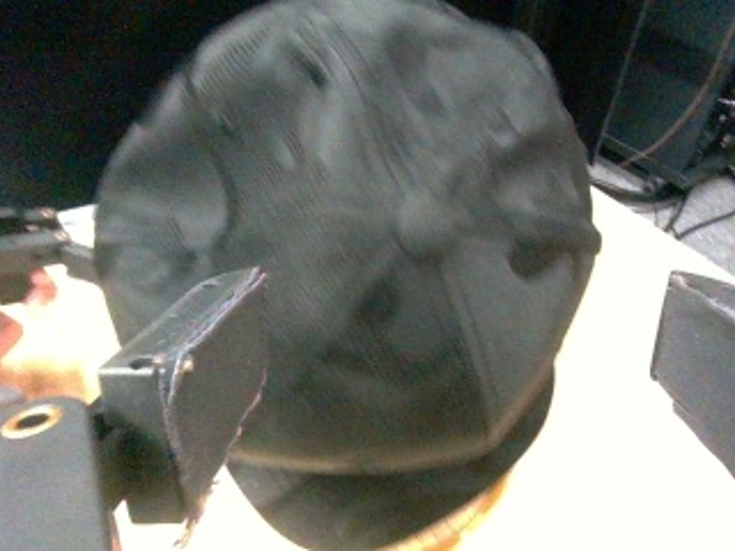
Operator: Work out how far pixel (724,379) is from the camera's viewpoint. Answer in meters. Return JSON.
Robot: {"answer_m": 0.07}
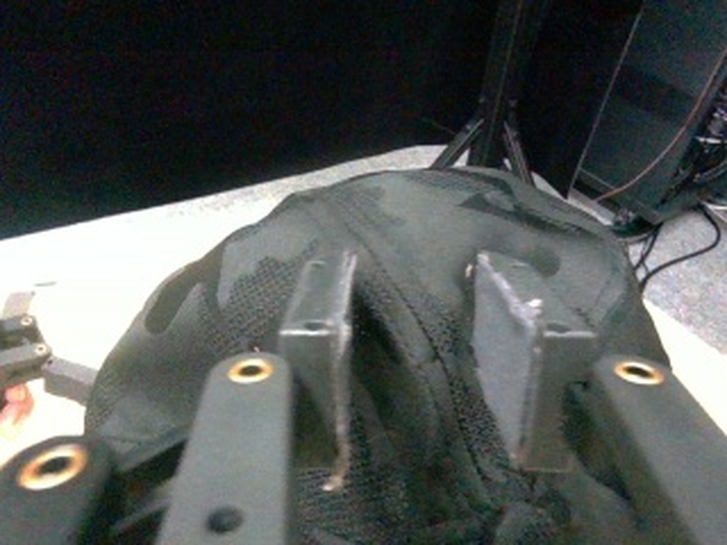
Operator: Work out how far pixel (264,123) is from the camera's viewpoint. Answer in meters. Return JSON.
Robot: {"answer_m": 1.24}
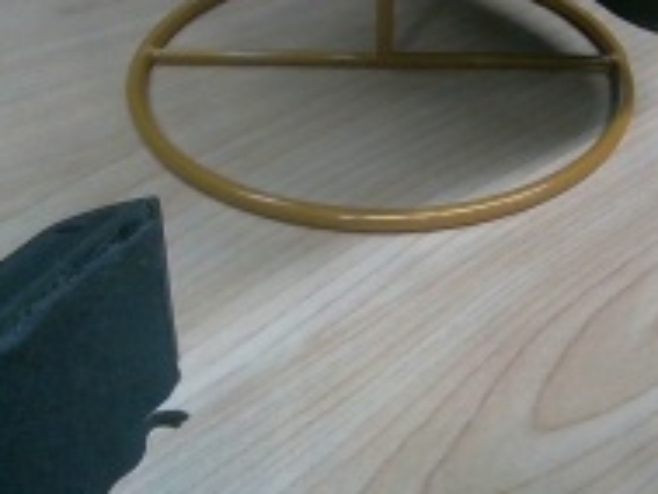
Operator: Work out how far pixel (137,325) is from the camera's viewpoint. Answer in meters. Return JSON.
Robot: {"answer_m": 0.09}
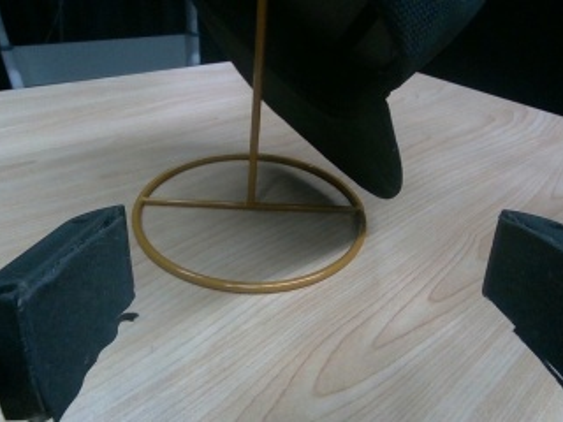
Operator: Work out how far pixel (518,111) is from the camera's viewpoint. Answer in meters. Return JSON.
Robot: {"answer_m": 0.51}
